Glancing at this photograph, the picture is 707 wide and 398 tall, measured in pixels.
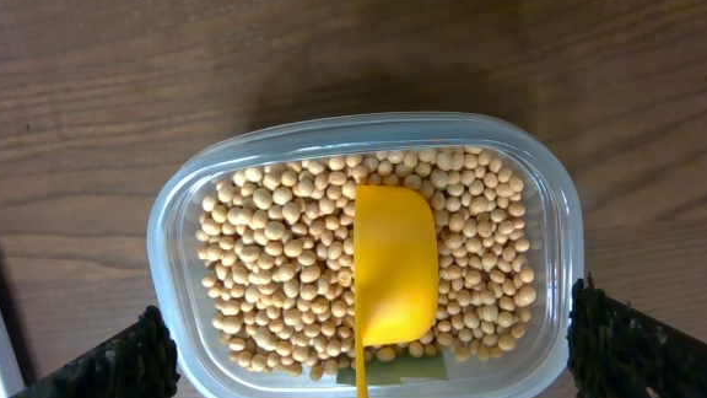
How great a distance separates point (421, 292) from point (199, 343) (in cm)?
9.6

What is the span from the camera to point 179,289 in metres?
0.160

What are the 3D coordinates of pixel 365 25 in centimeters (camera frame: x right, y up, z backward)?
(0.6, 8.5, -19.4)

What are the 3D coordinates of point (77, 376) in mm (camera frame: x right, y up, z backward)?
(-48, -31, -70)

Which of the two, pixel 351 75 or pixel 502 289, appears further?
pixel 351 75

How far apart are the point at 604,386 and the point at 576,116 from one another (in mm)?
156

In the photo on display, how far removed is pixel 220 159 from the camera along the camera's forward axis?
145 mm

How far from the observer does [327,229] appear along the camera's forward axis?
16.3cm

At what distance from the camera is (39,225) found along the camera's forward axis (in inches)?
9.25

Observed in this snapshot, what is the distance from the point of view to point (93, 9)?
20.1cm

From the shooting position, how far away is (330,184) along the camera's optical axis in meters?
0.158

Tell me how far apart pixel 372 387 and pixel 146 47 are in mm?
199

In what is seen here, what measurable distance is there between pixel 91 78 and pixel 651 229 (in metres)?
0.308

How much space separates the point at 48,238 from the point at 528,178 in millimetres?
264

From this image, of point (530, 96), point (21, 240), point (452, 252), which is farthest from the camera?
point (21, 240)

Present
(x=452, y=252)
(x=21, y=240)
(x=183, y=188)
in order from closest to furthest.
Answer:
(x=183, y=188) → (x=452, y=252) → (x=21, y=240)

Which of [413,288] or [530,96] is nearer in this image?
[413,288]

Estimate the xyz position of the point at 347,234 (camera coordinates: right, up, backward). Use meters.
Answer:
(-0.002, -0.014, -0.163)

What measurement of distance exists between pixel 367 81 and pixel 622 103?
0.416 feet

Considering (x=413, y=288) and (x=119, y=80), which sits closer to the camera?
(x=413, y=288)

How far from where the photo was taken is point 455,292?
170mm

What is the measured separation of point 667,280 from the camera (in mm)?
215

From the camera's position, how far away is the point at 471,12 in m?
0.188
